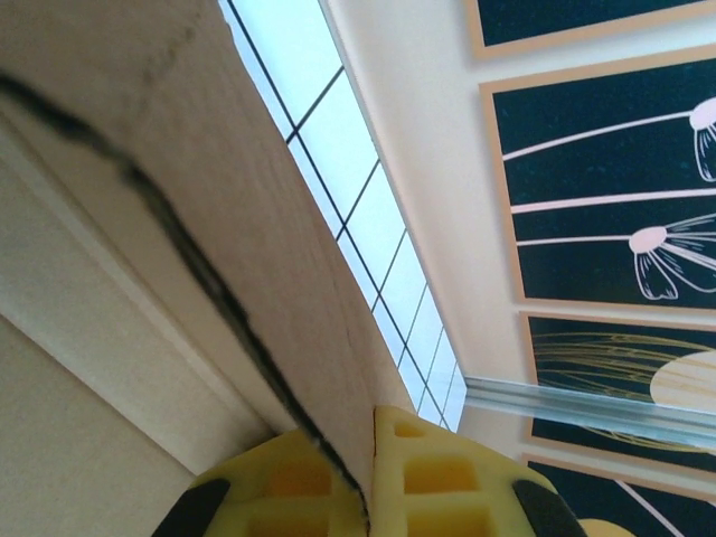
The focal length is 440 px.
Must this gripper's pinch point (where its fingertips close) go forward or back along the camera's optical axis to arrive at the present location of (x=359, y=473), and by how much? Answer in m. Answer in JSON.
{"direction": "back", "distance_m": 0.029}

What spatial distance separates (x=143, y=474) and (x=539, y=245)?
0.47 metres

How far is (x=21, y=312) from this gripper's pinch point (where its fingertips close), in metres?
0.15

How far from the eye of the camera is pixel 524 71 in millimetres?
378

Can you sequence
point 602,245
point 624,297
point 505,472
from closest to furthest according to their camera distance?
point 505,472 < point 602,245 < point 624,297

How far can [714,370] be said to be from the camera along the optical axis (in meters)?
0.59

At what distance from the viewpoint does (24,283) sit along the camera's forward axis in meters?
0.17

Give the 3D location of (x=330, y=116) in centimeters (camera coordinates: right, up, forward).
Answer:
(-2.1, 13.1, 37.5)

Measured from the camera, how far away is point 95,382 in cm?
19.4

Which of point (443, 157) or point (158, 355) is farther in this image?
point (443, 157)

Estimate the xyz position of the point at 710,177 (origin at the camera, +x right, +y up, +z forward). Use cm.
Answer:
(31.9, 8.4, 39.3)

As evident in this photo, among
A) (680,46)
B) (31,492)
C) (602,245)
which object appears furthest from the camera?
(602,245)

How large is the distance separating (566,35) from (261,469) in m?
0.40

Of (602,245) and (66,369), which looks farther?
(602,245)

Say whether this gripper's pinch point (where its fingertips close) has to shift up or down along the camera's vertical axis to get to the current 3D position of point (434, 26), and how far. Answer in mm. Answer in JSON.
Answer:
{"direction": "up", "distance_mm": 243}

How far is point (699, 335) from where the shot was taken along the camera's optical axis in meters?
0.55

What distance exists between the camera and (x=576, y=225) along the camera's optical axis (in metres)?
0.48

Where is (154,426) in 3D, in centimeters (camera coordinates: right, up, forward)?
(-9.9, -7.7, 21.8)

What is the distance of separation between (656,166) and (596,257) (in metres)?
0.13

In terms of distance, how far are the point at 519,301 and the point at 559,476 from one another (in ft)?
1.05

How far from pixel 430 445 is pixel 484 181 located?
0.45 meters

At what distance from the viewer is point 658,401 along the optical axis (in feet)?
2.25

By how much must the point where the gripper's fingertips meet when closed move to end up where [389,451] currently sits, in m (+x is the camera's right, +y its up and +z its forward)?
(0.004, 0.004, -0.021)

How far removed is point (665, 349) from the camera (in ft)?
1.94

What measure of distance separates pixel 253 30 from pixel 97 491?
28.0 centimetres

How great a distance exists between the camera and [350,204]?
41.0cm

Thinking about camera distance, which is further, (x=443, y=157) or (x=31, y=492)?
(x=443, y=157)
